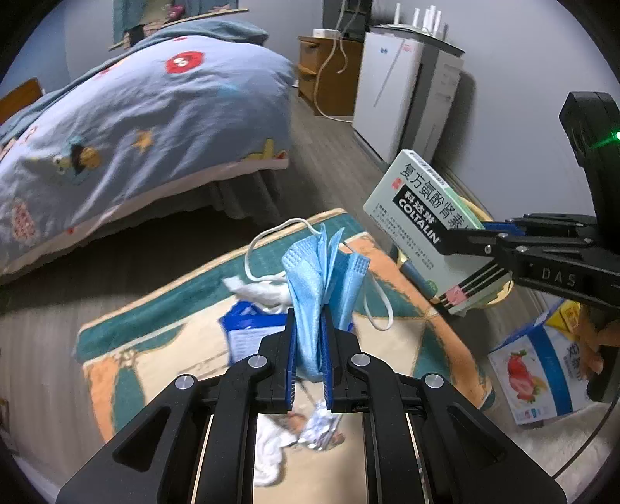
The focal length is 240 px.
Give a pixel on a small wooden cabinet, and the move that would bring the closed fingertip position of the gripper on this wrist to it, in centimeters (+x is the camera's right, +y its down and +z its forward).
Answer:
(329,66), offset (10.5, -105.3, 84.9)

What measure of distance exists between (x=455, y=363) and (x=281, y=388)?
0.302 meters

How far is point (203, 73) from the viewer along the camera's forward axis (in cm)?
28.7

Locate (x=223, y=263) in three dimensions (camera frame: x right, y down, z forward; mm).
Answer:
(-127, 11, 334)

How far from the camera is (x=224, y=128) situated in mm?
331

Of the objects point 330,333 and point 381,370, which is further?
point 330,333

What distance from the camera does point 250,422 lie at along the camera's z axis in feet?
0.165

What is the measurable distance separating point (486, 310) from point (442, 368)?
471 millimetres

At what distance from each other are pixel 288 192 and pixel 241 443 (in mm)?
801

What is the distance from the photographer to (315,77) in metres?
1.073

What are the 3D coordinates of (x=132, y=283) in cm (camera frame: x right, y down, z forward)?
(-51.3, 7.7, 54.6)

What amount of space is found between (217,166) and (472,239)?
38.7 cm

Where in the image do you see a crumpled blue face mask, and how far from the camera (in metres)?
(324, 271), 0.124 metres

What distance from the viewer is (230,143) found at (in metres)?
0.348

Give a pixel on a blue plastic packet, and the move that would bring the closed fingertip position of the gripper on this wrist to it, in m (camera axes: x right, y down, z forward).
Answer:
(252, 330), offset (-0.060, 0.042, 0.104)

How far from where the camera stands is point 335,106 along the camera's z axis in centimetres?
120.4

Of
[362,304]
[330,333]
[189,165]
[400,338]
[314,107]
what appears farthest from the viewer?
[314,107]

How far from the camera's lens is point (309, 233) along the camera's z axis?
37.6 cm

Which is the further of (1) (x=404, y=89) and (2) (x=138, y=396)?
(1) (x=404, y=89)

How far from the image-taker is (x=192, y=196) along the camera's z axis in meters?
0.471
